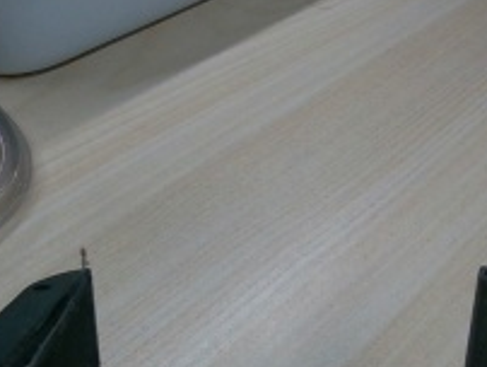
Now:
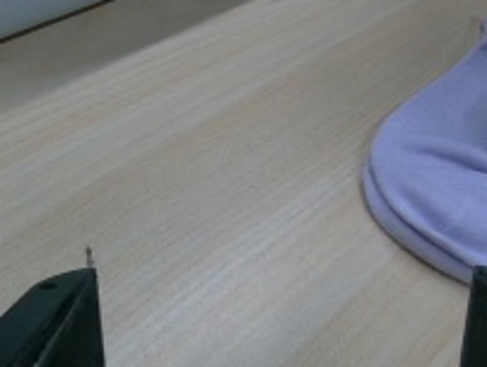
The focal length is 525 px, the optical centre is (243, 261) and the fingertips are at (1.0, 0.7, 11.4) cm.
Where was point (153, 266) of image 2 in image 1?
[222, 267]
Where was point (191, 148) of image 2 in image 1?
[253, 154]
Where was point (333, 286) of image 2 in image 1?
[398, 283]
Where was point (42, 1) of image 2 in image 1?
[109, 19]
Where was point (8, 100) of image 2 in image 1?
[82, 114]
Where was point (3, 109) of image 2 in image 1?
[78, 124]
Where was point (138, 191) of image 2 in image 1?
[205, 196]
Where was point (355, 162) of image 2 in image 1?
[414, 162]
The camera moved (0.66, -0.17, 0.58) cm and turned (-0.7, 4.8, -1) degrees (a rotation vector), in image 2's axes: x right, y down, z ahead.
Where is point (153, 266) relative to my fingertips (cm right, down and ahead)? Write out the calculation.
In image 1: (222, 267)
Lens distortion: small
With the camera's turn undone = (222, 267) rotated by (0.7, -4.8, 1) degrees = (178, 260)
Parallax in x = 178 - 153 = 25 px
Pixels from centre = 178 - 243 = -65 px
Depth = (focal length * move right - pixels from centre * move ahead) / parallax = (525 * 0.66 - (-65) * 0.58) / 25 = (346.5 - (-37.7)) / 25 = 384.2 / 25 = 15.4 cm
Right of the camera = (x - centre x) * depth / focal length = (153 - 243) * 15.4 / 525 = -2.6 cm
Down from the camera = (y - centre y) * depth / focal length = (266 - 261) * 15.4 / 525 = 0.1 cm
From the fingertips = (right, down, depth) - fingertips = (-2.6, 0.1, 15.4) - (1.0, 0.7, 11.4) = (-3.6, -0.6, 4.0) cm
Between the fingers? no
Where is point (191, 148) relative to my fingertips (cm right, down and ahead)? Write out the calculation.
In image 1: (253, 154)
Lens distortion: small
With the camera's turn undone = (253, 154) rotated by (0.7, -4.8, 1) degrees = (211, 147)
Parallax in x = 211 - 191 = 20 px
Pixels from centre = 211 - 243 = -32 px
Depth = (focal length * move right - pixels from centre * move ahead) / parallax = (525 * 0.66 - (-32) * 0.58) / 20 = (346.5 - (-18.56)) / 20 = 365.06 / 20 = 18.3 cm
Right of the camera = (x - centre x) * depth / focal length = (191 - 243) * 18.3 / 525 = -1.8 cm
Down from the camera = (y - centre y) * depth / focal length = (148 - 261) * 18.3 / 525 = -3.9 cm
From the fingertips = (right, down, depth) - fingertips = (-1.8, -3.9, 18.3) - (1.0, 0.7, 11.4) = (-2.8, -4.6, 6.9) cm
Between the fingers? no
